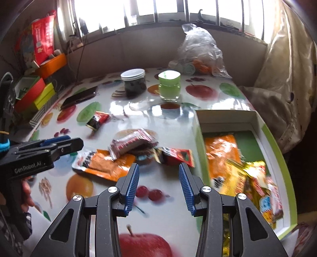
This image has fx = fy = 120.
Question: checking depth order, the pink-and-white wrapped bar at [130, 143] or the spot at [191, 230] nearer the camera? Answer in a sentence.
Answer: In this photo, of the pink-and-white wrapped bar at [130, 143] and the spot at [191, 230], the one closer to the camera is the spot at [191, 230].

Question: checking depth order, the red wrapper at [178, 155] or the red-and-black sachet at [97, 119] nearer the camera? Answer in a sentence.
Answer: In this photo, of the red wrapper at [178, 155] and the red-and-black sachet at [97, 119], the one closer to the camera is the red wrapper.

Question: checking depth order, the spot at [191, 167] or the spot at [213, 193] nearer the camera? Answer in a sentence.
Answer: In this photo, of the spot at [191, 167] and the spot at [213, 193], the one closer to the camera is the spot at [213, 193].

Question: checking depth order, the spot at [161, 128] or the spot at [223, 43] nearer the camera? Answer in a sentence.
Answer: In this photo, of the spot at [161, 128] and the spot at [223, 43], the one closer to the camera is the spot at [161, 128].

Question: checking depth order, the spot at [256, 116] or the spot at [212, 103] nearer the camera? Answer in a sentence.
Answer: In this photo, of the spot at [256, 116] and the spot at [212, 103], the one closer to the camera is the spot at [256, 116].

